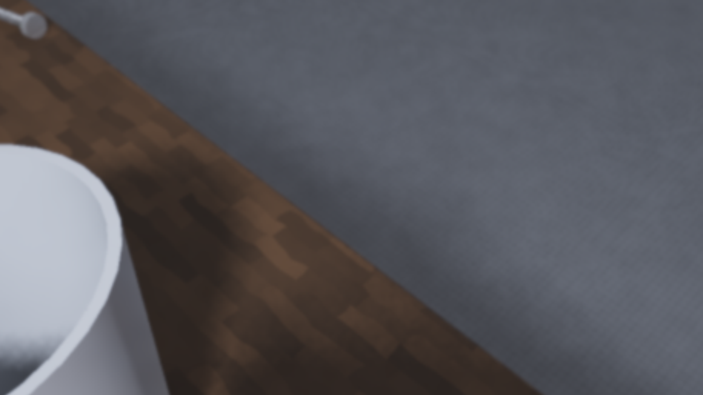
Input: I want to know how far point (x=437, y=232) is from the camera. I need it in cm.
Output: 136.3 cm.
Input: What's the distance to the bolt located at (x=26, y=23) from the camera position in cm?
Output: 41.3 cm.
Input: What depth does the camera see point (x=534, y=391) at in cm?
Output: 24.0 cm.
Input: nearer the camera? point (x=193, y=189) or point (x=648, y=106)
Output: Point (x=193, y=189).
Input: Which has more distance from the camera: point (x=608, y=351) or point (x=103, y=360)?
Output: Point (x=608, y=351).
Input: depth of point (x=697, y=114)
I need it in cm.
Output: 154.8 cm.
